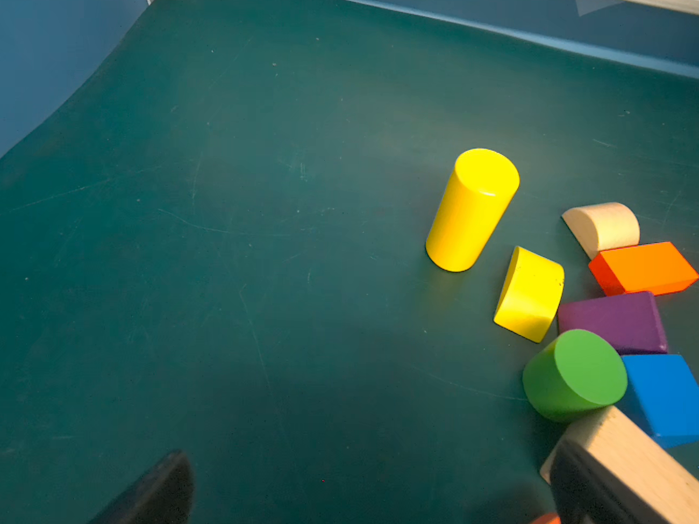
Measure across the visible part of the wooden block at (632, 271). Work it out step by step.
Real size ≈ 5.2 cm
Edge pixels: (595, 277), (689, 264)
Apparent size = sqrt((689 - 595)^2 + (277 - 264)^2) = 95 px
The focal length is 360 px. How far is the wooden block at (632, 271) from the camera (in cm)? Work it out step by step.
Depth = focal length * real size / apparent size = 360 * 5.2 / 95 = 19.7 cm
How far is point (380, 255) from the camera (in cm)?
20.1
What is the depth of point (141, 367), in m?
0.157
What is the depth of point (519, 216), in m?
0.228
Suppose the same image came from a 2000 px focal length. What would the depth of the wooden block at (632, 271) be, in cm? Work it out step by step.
Depth = focal length * real size / apparent size = 2000 * 5.2 / 95 = 109.5 cm
